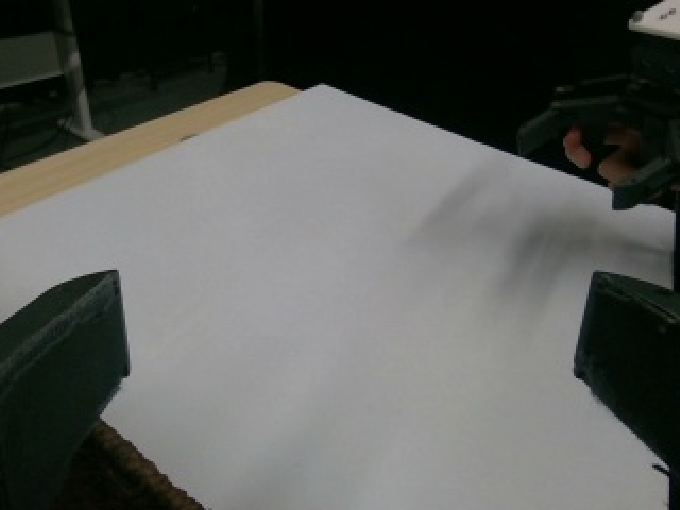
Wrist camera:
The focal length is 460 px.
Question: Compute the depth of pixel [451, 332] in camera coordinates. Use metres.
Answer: Estimated at 0.361 m.

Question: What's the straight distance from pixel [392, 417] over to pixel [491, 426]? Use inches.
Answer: Somewhere around 2.6 in.

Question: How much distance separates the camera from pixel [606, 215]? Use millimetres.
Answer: Close to 541 mm.

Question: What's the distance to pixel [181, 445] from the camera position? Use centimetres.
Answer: I'd estimate 25.3 cm.

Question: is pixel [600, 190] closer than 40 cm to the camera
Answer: no

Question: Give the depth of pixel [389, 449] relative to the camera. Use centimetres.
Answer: Roughly 27.7 cm.

